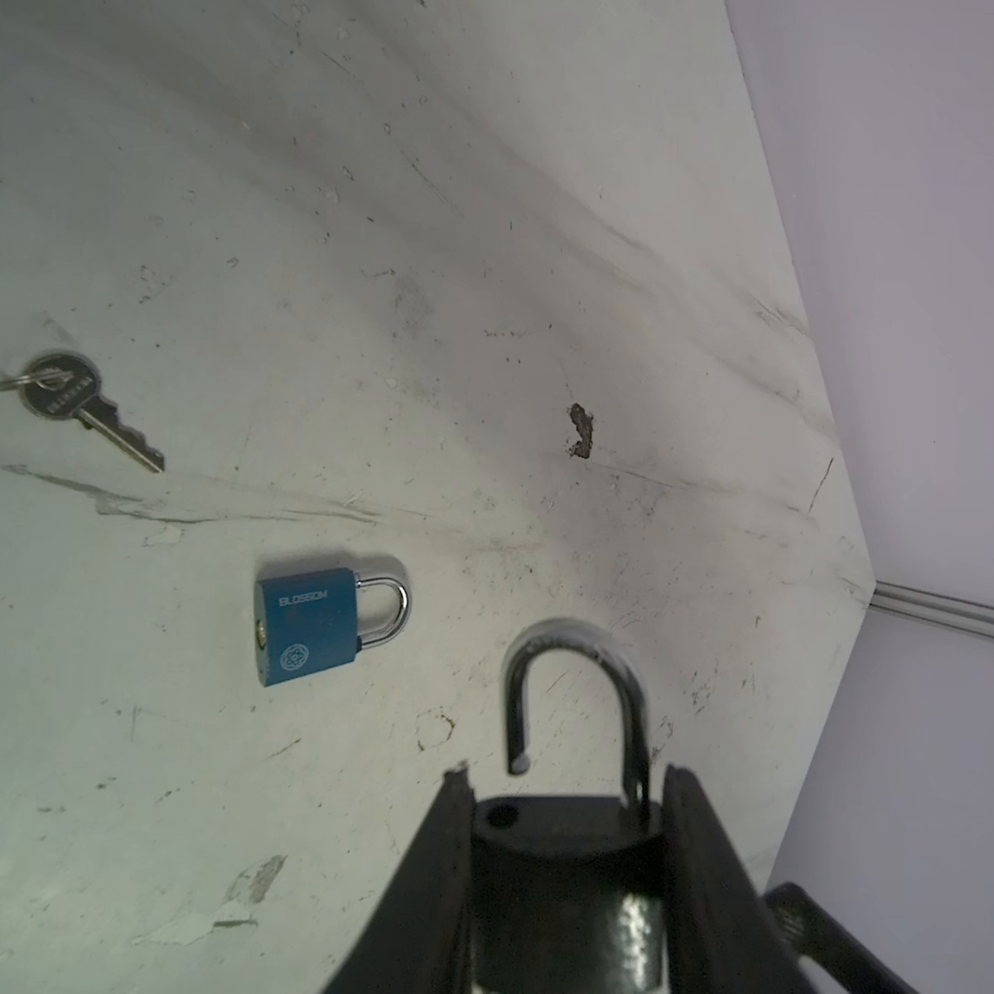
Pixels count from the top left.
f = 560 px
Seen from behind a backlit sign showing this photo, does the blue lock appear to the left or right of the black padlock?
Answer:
right
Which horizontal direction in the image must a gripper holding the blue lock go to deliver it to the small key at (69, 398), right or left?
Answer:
left
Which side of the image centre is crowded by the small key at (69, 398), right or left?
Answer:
left
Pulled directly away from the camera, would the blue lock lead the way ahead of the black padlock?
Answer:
yes
